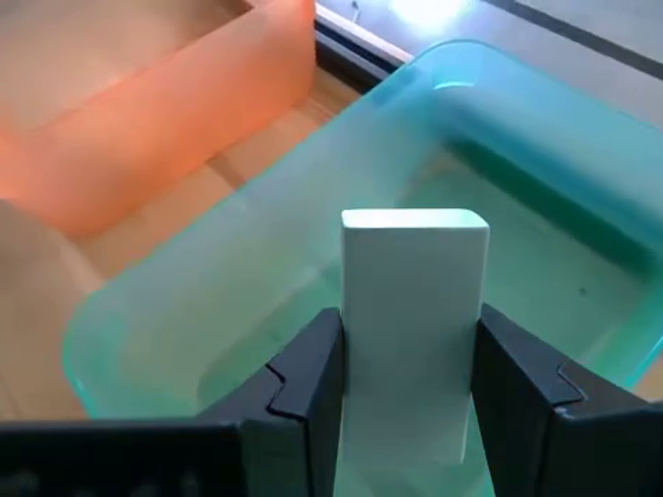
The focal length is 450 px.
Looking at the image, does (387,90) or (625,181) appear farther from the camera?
(387,90)

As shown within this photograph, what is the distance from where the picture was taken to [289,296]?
0.664 ft

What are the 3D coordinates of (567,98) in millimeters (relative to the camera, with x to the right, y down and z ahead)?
(89, -56, 163)

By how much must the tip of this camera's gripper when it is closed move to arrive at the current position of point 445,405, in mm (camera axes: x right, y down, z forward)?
(8, 15, -12)

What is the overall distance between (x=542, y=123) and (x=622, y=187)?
0.126ft

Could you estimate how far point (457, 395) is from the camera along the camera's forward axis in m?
0.10

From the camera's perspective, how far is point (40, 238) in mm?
245

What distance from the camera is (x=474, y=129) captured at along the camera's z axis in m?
0.20

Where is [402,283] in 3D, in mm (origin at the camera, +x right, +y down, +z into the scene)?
(14, 7, 90)

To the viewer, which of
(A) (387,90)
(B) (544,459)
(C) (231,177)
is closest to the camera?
(B) (544,459)

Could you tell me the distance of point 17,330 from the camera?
0.713 ft

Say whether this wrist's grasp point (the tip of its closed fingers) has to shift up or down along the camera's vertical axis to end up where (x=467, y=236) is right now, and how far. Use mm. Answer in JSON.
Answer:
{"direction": "up", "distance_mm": 21}

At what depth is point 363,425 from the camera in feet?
0.32

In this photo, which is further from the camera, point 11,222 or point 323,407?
point 11,222

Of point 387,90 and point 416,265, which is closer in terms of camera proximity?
point 416,265

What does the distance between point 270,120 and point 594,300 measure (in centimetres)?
19.3

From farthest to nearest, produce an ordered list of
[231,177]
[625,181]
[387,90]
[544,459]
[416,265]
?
[231,177] → [387,90] → [625,181] → [416,265] → [544,459]

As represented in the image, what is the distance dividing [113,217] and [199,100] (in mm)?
76

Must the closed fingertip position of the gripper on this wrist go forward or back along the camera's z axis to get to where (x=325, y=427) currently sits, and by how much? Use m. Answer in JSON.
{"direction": "back", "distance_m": 0.027}

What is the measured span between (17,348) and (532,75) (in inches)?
9.95

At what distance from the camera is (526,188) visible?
204mm

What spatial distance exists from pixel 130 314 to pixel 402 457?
10.0cm

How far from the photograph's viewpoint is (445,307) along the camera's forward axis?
9.1 cm

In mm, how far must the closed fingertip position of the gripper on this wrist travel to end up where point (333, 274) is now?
99

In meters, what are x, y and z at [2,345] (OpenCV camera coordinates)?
(-0.151, 0.045, 0.214)

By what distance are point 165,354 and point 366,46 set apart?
0.20m

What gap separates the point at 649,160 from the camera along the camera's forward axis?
0.15 meters
